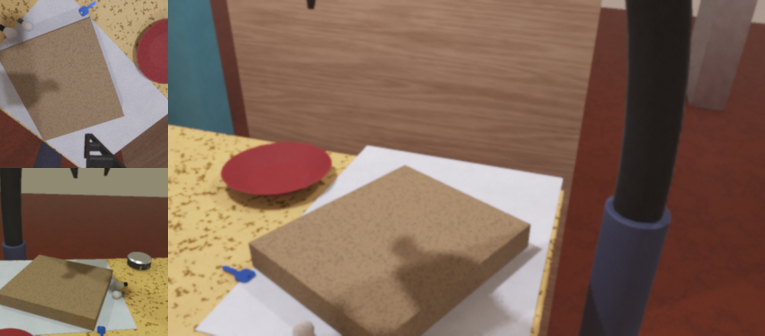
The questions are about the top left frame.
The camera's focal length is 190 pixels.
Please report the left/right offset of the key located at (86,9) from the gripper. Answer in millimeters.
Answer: Right: 39 millimeters.
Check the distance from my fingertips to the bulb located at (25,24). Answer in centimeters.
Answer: 31.9 centimeters.
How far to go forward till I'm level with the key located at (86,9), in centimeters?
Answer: 32.0 centimeters.
